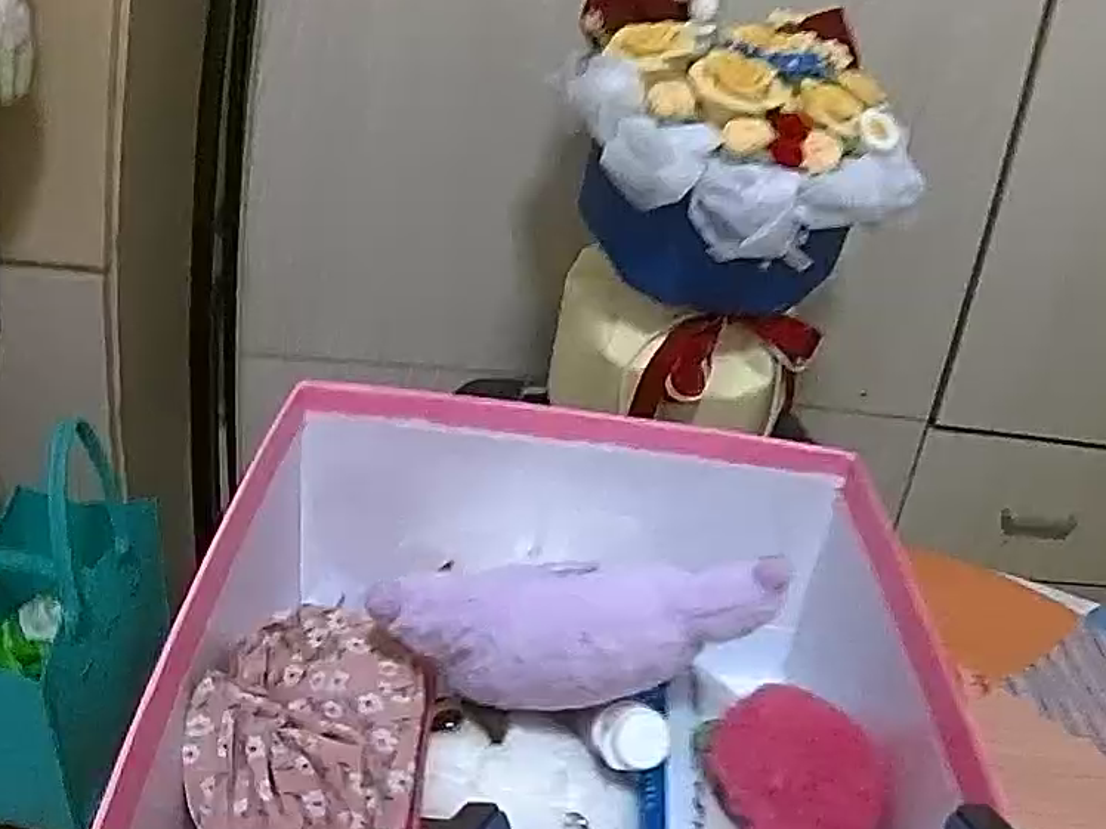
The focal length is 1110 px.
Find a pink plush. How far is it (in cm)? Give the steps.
Location: (797, 775)
Endpoints: (730, 816), (875, 745)
Size in the image = √((875 - 730)² + (816 - 745)²) = 161 px
True size ≈ 4.8 cm
Depth = focal length × true size / size in the image = 1110 × 4.8 / 161 = 33.1 cm
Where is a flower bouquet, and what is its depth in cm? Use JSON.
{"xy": [748, 147], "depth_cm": 68.9}
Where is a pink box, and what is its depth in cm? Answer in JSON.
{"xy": [362, 480], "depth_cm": 38.4}
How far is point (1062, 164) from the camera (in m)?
1.007
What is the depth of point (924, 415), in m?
1.146
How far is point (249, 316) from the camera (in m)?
0.947
